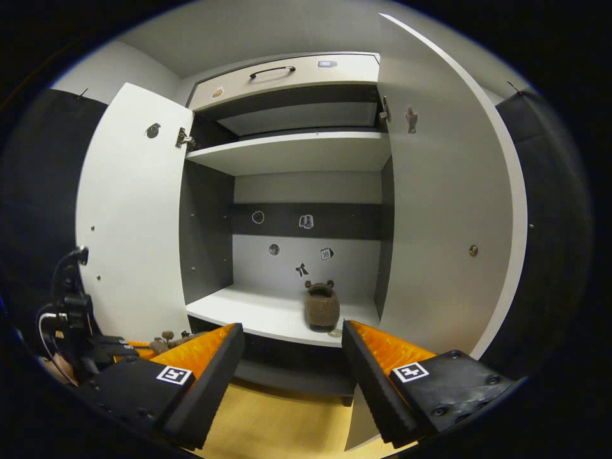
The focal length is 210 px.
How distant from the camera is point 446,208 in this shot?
152mm

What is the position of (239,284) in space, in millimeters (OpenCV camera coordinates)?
(-244, 232, 695)

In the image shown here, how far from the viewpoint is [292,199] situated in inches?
26.23

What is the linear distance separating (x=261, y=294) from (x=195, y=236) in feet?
0.958

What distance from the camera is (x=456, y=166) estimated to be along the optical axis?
0.124m

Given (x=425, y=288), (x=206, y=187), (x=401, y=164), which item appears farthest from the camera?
(x=206, y=187)

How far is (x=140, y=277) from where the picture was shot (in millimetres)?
305

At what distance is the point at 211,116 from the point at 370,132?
45.5cm

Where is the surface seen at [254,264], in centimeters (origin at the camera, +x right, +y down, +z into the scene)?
(-18.4, 14.0, 69.4)

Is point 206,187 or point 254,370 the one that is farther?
point 206,187

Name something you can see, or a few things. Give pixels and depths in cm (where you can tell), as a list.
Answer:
- shelved shoe [322, 306]: 41.7 cm
- handle [292, 69]

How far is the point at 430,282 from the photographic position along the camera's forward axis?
17.6 centimetres

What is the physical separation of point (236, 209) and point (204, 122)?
0.370 metres

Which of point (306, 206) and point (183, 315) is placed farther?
point (306, 206)

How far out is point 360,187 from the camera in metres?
0.621

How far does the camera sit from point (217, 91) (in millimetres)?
392

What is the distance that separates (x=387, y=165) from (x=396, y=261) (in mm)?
303

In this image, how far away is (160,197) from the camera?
0.365 meters
